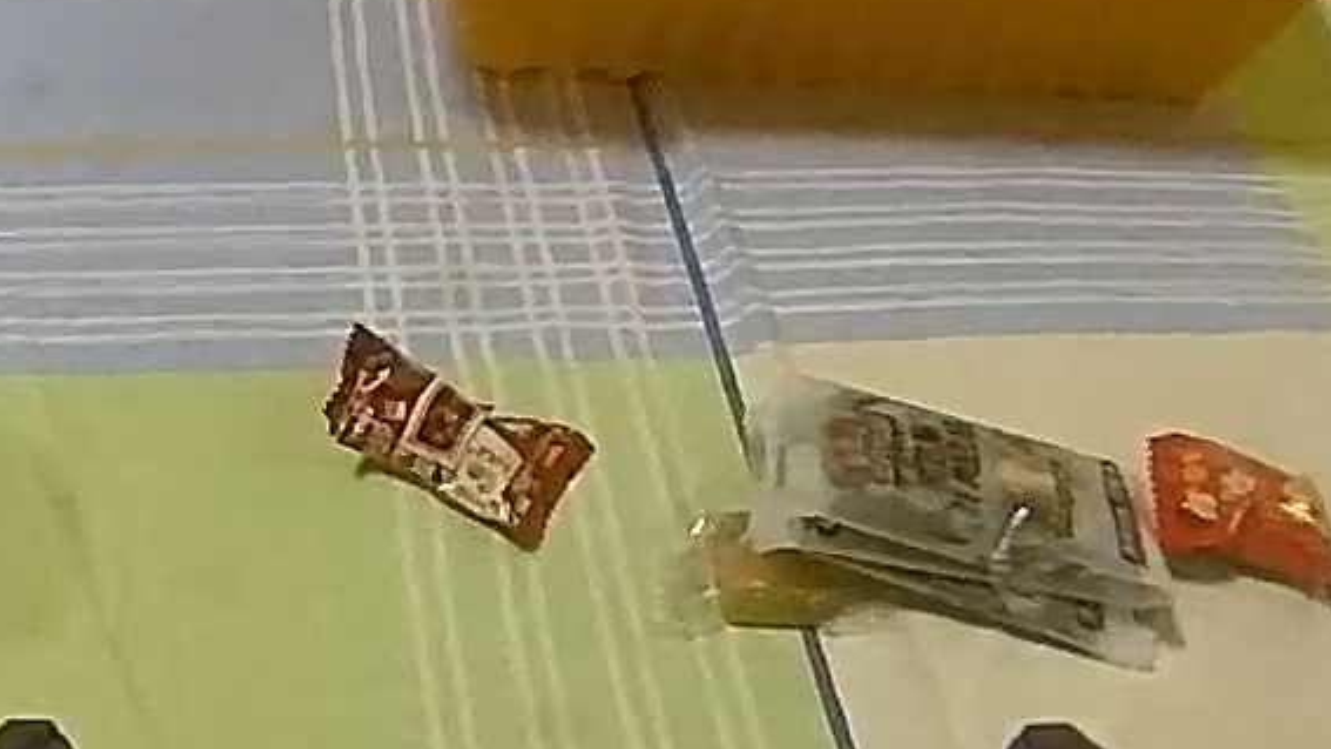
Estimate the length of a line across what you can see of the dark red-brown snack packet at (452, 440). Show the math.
Real size ≈ 5.1 cm
Edge pixels: (335, 381), (561, 495)
Apparent size = √((561 − 335)² + (495 − 381)²) = 253 px
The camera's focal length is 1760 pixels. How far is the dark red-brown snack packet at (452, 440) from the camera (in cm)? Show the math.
Depth = focal length × real size / apparent size = 1760 × 5.1 / 253 = 35.5 cm
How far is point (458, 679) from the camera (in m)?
0.320
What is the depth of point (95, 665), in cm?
31.1
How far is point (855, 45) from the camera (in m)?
0.444
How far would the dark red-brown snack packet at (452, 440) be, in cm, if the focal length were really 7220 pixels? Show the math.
Depth = focal length × real size / apparent size = 7220 × 5.1 / 253 = 145.5 cm
